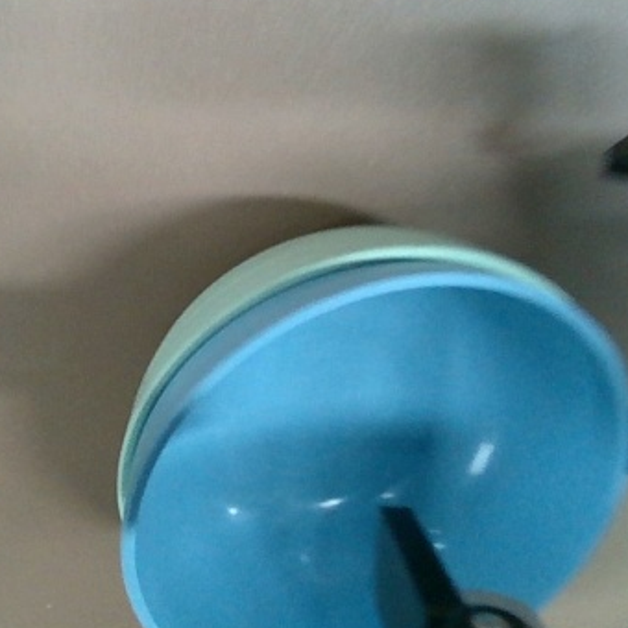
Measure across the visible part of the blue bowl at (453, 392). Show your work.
Real size ≈ 13.0 cm
Edges: (128, 586), (614, 348)
Size in the image = √((614 − 128)² + (586 − 348)²) = 541 px
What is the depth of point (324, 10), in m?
0.189
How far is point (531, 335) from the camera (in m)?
0.194
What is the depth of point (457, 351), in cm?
21.7
